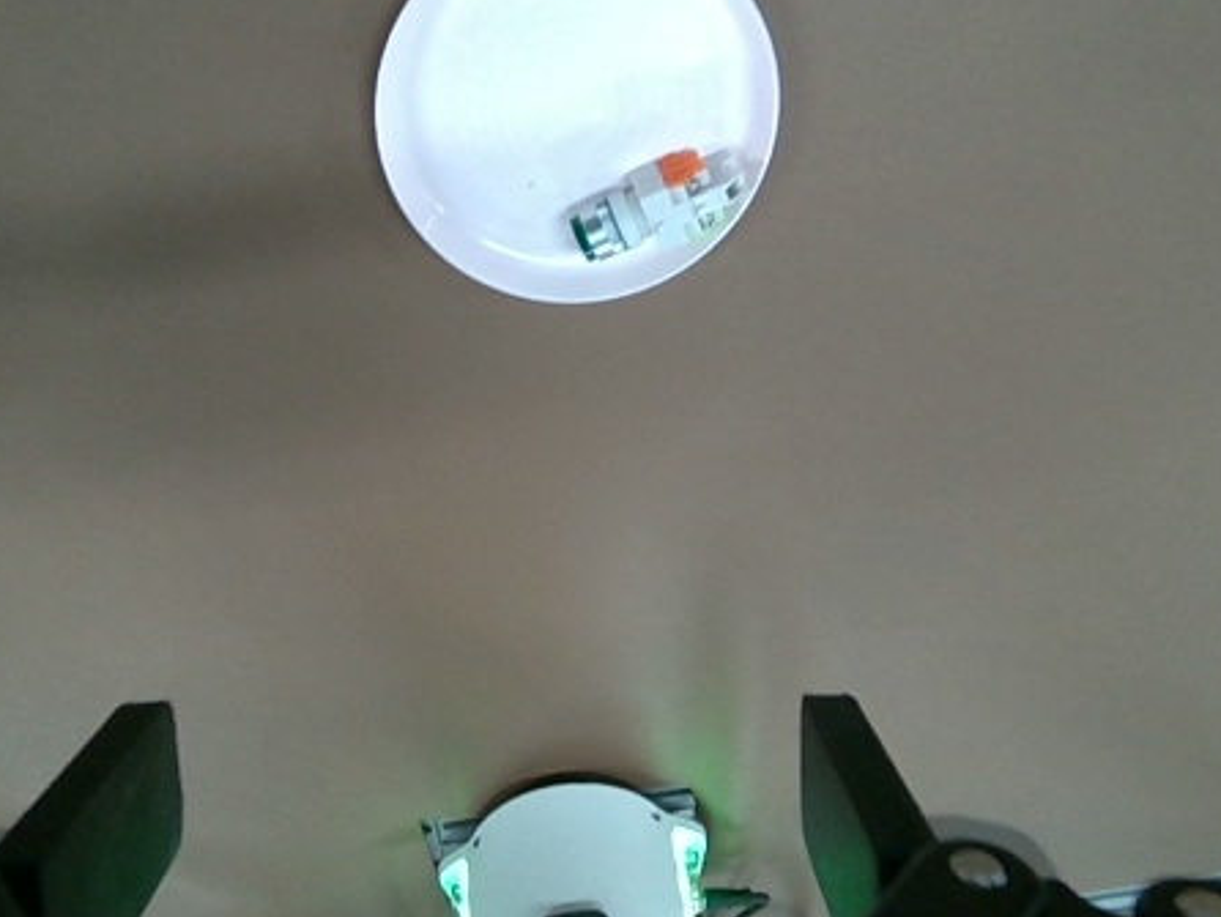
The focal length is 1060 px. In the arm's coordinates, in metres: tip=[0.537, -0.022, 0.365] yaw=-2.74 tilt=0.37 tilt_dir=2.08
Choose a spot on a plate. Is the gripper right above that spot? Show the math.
Plate: at (513, 56)
Where the gripper would land: (492, 93)
Error right in the image ≈ 0.011 m
Error up in the image ≈ 0.017 m
Image right, in the arm's axes = (cos(yaw), sin(yaw)) = (cos(-2.74), sin(-2.74)) = (-0.920, -0.391)
Image up, in the arm's axes = (-sin(yaw), cos(yaw)) = (0.391, -0.920)
Move = error right × image right + error up × image up = 0.011 × (-0.920, -0.391) + 0.017 × (0.391, -0.920) = (-0.003, -0.020) m
New position = tip + move = (0.537, -0.022) + (-0.003, -0.020) = (0.534, -0.042) m
Length of the move = √((-0.003)² + (-0.020)²) = 0.02022 m
Lined up (within 0.02 m)? 0.02022 ≥ 0.02, so no
